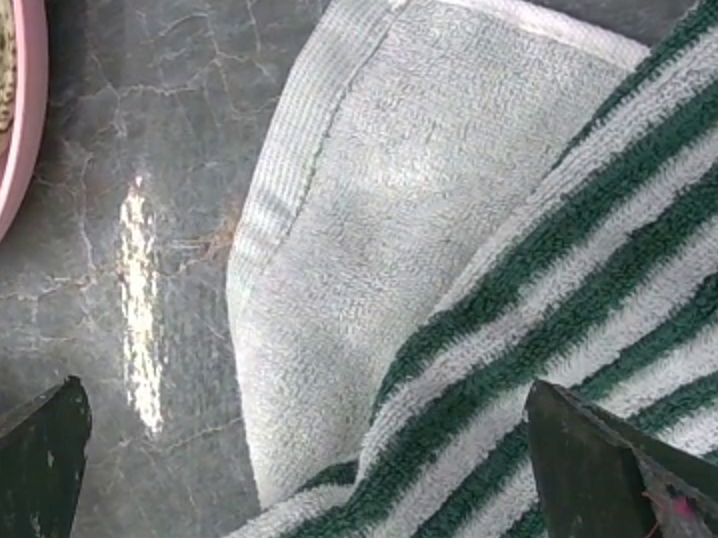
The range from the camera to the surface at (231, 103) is 23.2 cm.
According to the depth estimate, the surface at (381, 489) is 16.8 cm from the camera.
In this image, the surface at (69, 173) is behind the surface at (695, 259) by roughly 9.5 cm.
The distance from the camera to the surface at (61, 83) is 25.8 cm.
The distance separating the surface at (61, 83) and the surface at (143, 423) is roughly 11.9 cm.
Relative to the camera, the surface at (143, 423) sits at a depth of 26.9 cm.
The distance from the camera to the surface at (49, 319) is 28.0 cm.
